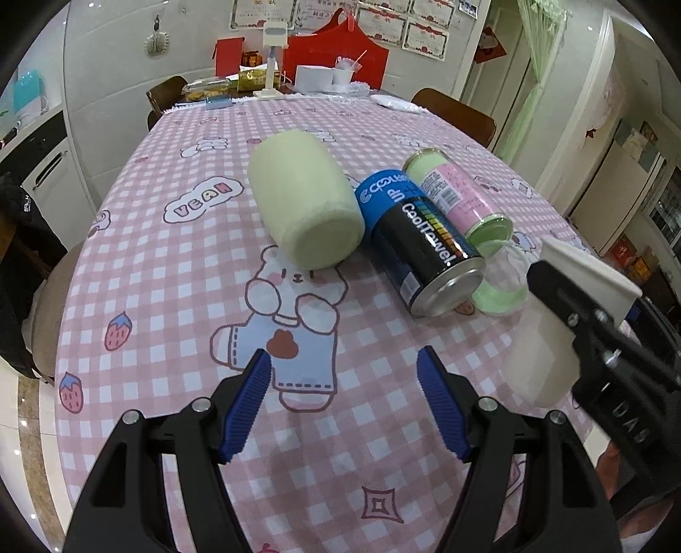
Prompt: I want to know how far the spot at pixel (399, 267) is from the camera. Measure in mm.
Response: About 174 millimetres

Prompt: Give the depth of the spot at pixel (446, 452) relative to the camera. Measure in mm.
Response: About 132 millimetres

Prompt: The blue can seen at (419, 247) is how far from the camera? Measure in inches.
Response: About 6.3 inches

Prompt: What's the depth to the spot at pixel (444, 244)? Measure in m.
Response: About 0.155 metres

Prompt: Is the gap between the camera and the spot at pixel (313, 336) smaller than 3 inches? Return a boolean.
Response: False

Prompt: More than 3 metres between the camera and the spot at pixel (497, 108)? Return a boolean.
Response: False

